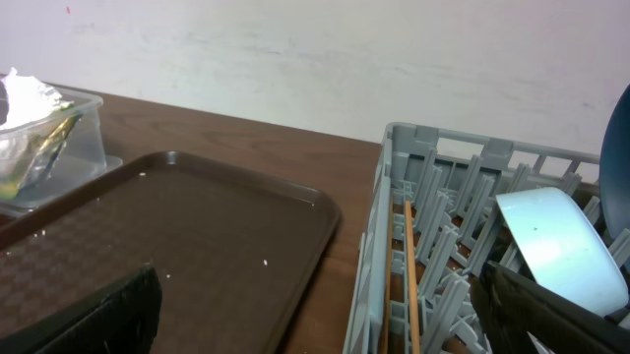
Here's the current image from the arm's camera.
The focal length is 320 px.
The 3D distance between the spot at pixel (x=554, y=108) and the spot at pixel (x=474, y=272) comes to 35.1 cm.
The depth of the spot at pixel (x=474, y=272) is 32.4 cm.
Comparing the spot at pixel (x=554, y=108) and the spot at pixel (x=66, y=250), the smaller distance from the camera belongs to the spot at pixel (x=66, y=250).
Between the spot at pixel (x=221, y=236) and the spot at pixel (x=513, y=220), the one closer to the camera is the spot at pixel (x=513, y=220).
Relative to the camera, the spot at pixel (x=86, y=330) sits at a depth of 6.5 cm.
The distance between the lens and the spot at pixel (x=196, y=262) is 31.2 cm.
